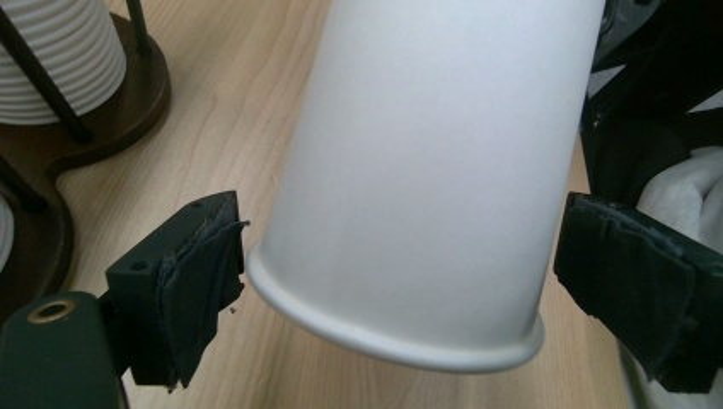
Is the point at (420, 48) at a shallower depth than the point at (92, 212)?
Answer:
Yes
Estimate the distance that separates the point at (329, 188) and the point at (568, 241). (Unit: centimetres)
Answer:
A string stretched from the point at (329, 188) to the point at (568, 241) would measure 6.5 centimetres.
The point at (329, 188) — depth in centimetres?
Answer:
From the lens, the point at (329, 188) is about 7.8 centimetres away.
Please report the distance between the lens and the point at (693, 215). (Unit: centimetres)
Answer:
In camera coordinates, the point at (693, 215) has a depth of 22.4 centimetres.
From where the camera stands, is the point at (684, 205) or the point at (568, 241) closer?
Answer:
Of the point at (684, 205) and the point at (568, 241), the shallower in depth is the point at (568, 241).
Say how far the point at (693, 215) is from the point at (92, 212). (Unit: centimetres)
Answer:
Straight-line distance, the point at (693, 215) to the point at (92, 212): 33.2 centimetres.
